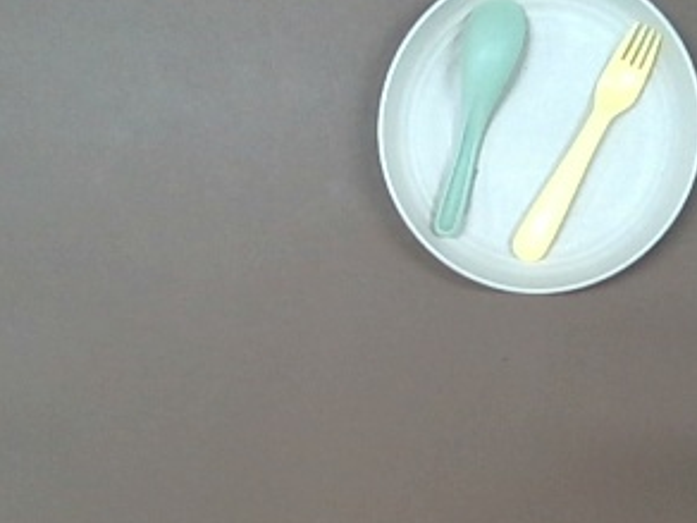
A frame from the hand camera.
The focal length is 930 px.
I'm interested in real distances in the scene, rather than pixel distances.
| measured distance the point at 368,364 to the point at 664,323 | 19.7 cm |
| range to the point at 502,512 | 61.1 cm |
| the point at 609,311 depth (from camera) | 59.1 cm |
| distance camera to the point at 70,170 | 64.3 cm |
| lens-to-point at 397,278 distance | 61.3 cm |
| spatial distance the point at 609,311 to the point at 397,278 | 14.1 cm |
